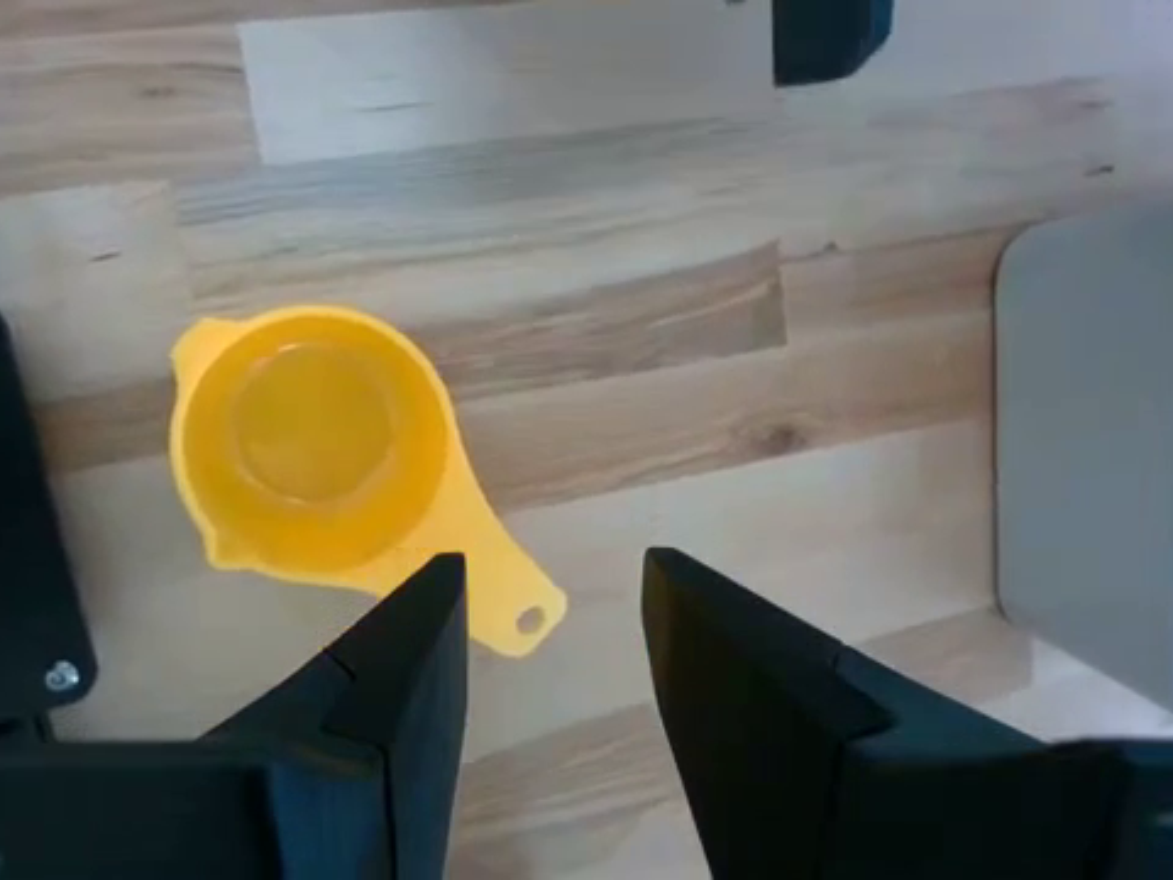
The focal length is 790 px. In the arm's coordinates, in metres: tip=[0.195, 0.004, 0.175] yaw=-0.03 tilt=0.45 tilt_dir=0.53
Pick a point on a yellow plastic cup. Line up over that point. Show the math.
Yellow plastic cup: at (336, 470)
Spot straight below the gripper: (318, 449)
Error right in the picture: about 0.006 m
Error up in the picture: about -0.008 m
Picture right, in the arm's axes = (cos(yaw), sin(yaw)) = (cos(-0.03), sin(-0.03)) = (1.000, -0.030)
Picture up, in the arm's axes = (-sin(yaw), cos(yaw)) = (0.030, 1.000)
Move = error right * picture right + error up * picture up = 0.006 * (1.000, -0.030) + (-0.008) * (0.030, 1.000) = (0.006, -0.008) m
Target = tip + move = (0.195, 0.004) + (0.006, -0.008) = (0.201, -0.004) m
Distance to move = sqrt(0.006^2 + (-0.008)^2) = 0.010 m
Already lined up (within 0.02 m)? 0.010 < 0.02, so yes
